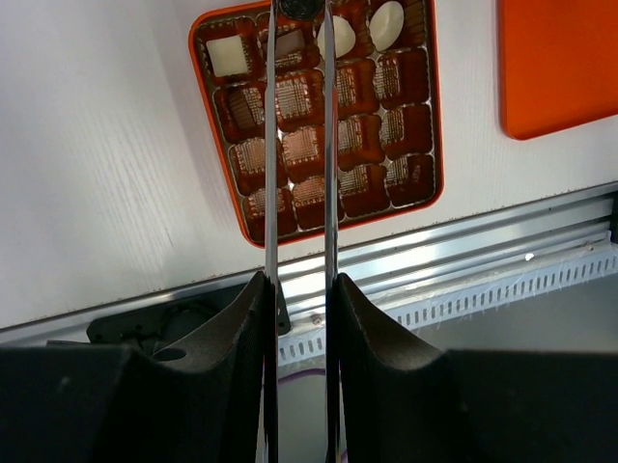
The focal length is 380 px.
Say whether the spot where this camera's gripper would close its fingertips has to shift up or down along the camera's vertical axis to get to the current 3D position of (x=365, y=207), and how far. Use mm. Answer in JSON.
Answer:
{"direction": "up", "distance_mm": 42}

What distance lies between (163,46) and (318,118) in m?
0.139

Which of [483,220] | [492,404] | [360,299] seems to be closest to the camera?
[492,404]

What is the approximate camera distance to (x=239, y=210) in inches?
12.21

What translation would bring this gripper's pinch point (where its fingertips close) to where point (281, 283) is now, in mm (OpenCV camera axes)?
(-27, 35, 257)

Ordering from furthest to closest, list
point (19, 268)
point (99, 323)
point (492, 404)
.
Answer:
point (99, 323) → point (19, 268) → point (492, 404)

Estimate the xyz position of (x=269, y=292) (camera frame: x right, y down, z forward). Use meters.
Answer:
(-0.013, 0.019, 0.123)

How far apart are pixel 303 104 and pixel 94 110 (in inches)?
6.90

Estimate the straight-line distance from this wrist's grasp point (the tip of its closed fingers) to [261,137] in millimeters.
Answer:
207

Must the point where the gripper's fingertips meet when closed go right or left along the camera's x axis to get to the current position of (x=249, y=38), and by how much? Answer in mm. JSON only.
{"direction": "left", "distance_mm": 44}

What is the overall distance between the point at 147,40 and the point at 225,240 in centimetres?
18.5

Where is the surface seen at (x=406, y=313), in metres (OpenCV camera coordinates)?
(0.115, 0.096, 0.453)

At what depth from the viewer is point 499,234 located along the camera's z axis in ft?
1.438

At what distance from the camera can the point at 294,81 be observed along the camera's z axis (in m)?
0.325

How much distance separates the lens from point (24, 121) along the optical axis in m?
0.304

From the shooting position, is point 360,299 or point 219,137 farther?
point 219,137

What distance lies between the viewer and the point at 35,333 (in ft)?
1.221

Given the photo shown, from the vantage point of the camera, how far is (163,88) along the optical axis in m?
0.315

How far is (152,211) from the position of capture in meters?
0.351

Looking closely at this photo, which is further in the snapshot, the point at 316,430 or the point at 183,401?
the point at 316,430

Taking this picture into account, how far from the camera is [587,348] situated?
21.34 inches

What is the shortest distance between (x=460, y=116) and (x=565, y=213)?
0.193 meters

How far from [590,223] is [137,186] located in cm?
51.5

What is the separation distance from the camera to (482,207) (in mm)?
420

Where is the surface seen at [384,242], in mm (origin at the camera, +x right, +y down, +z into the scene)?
(81, 10, 412)

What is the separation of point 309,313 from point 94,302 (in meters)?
0.220

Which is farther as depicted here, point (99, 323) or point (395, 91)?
point (99, 323)
